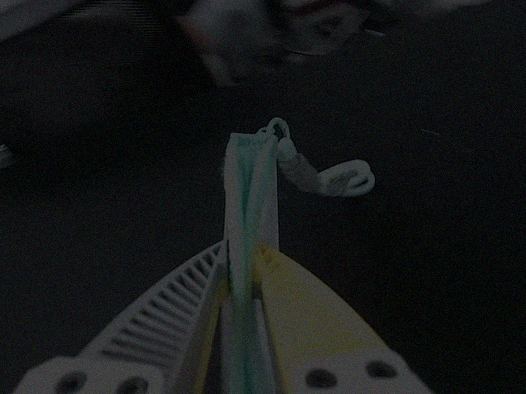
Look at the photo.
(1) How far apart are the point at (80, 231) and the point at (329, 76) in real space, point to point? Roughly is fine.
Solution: approximately 28 cm
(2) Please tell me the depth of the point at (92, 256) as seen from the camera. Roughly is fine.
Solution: approximately 33 cm
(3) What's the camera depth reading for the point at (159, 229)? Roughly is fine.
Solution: approximately 33 cm
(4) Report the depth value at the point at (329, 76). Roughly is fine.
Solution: approximately 37 cm
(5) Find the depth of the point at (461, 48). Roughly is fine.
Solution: approximately 35 cm
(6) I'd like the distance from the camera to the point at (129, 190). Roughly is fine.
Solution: approximately 35 cm
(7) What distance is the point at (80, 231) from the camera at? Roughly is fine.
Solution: approximately 34 cm
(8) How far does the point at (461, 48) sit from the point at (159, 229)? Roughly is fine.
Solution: approximately 33 cm
